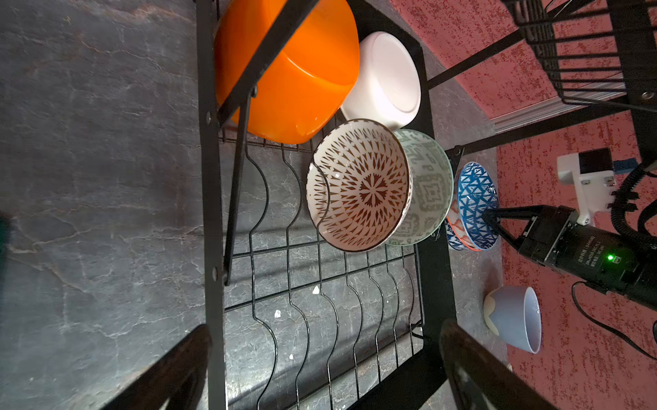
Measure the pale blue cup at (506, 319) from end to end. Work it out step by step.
Real size ≈ 12.9 cm
Edge pixels: (484, 319), (541, 319)
Size in the image = 541 - 484 = 57 px
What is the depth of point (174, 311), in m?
0.178
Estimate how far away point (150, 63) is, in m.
0.186
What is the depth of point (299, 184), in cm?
25.3
